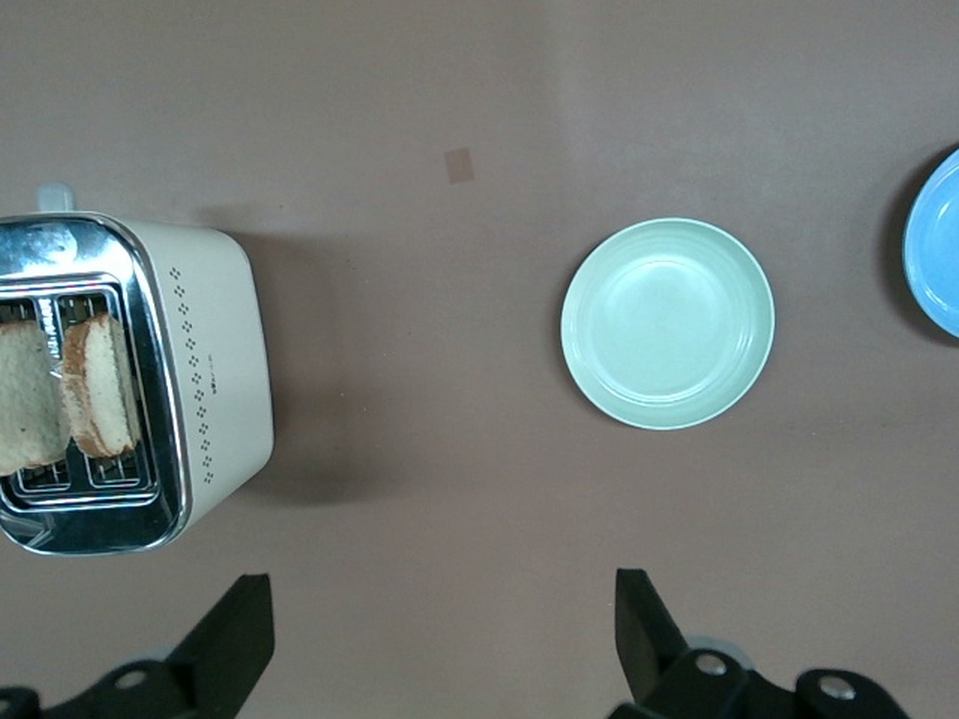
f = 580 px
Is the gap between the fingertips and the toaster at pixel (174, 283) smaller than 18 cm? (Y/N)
N
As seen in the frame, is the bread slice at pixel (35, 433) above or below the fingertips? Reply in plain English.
The bread slice at pixel (35, 433) appears above the fingertips in the frame.
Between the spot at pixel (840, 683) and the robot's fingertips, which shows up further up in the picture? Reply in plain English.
In the picture, the robot's fingertips appear further up.
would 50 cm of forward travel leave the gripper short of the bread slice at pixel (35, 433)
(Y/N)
N
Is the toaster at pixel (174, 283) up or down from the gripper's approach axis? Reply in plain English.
It's up in the gripper's frame.
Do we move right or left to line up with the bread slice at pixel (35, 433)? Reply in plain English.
Left, that's it.
